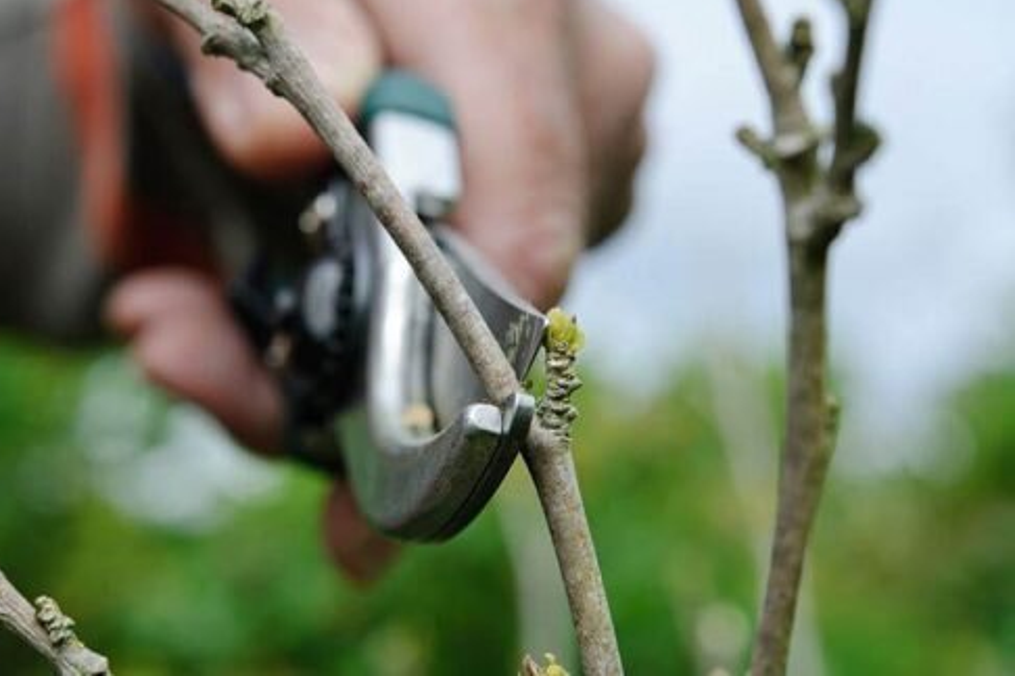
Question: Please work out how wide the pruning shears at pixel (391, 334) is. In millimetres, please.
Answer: 53 millimetres

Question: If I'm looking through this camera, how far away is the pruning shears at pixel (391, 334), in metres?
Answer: 0.578 metres

